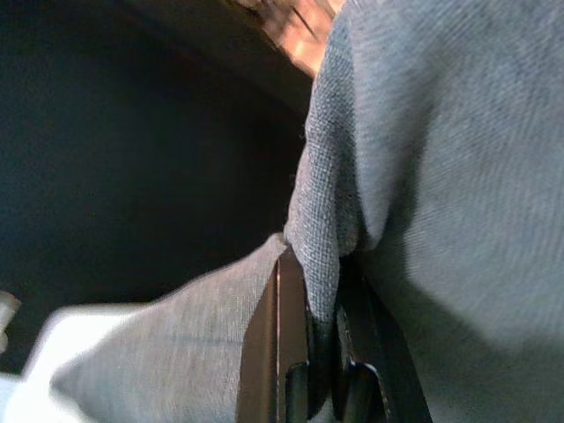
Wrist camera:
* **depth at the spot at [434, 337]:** 0.091 m
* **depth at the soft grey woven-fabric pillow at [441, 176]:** 0.071 m
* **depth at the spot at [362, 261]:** 0.092 m
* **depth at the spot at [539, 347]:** 0.080 m
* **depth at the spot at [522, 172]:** 0.066 m
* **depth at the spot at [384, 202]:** 0.079 m
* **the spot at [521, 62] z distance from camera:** 0.059 m
